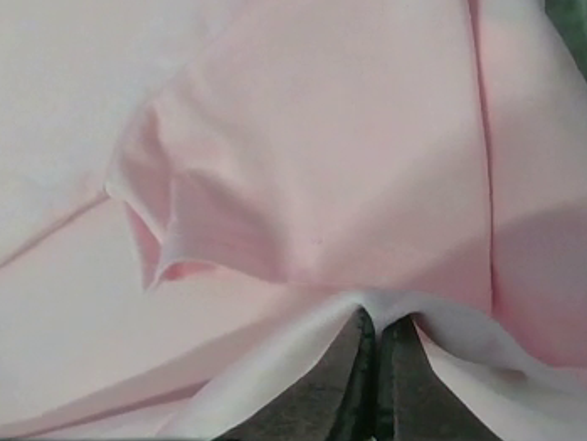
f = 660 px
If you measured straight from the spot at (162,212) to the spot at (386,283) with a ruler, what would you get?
3.8 in.
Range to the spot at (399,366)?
4.1 in.
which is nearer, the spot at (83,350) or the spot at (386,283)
The spot at (386,283).
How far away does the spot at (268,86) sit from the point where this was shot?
9.7 in.
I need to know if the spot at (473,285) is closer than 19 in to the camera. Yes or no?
Yes.
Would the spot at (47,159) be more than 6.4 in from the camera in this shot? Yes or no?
Yes.
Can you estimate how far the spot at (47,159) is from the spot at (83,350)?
3.5 in.
